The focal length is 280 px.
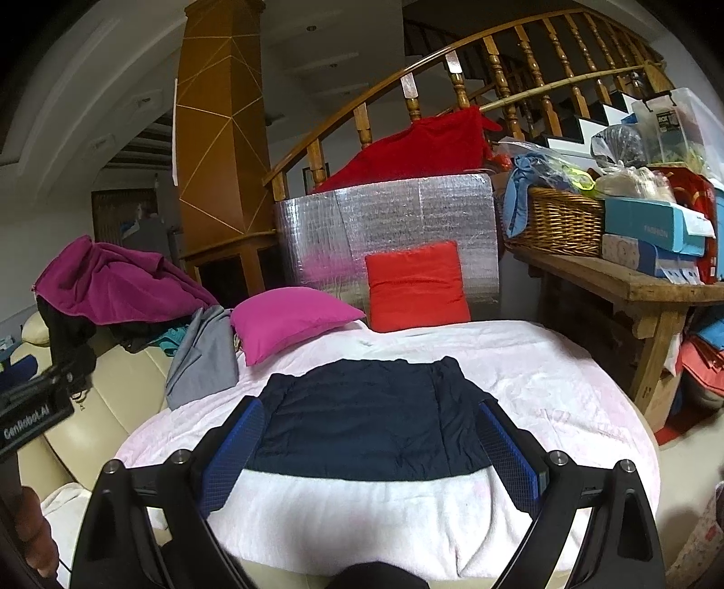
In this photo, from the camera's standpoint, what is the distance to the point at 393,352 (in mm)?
819

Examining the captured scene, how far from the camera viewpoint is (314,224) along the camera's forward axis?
3.886 feet

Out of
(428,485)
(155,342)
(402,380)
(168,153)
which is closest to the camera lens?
(428,485)

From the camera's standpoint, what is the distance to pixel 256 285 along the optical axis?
1.119 meters

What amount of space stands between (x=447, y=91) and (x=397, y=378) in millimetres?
3746

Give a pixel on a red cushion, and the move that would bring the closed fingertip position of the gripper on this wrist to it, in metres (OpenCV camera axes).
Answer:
[416,286], offset (0.199, -0.161, 0.938)

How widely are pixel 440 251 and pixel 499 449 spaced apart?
3.619 feet

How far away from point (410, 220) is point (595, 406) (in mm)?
967

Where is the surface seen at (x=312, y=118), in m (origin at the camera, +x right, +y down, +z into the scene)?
(-0.775, -2.923, 3.269)

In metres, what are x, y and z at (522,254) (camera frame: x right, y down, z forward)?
(0.578, -0.233, 0.893)

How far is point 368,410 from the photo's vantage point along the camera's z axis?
18.69 inches

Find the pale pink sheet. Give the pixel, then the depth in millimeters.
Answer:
[543, 385], 516 millimeters

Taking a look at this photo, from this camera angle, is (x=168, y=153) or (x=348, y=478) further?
(x=168, y=153)

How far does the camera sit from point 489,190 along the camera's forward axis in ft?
3.198

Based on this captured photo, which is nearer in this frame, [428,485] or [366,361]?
[428,485]

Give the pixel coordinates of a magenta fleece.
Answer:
[109,281]

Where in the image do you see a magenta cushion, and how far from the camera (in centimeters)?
[290,322], 78.7 centimeters

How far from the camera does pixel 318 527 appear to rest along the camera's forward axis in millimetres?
317

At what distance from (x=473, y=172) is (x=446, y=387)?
0.910 metres

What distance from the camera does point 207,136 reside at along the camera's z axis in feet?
2.958

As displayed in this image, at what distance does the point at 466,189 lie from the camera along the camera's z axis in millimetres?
1007

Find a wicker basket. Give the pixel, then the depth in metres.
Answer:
[561, 222], 0.646 metres

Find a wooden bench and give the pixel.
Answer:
(634, 281)
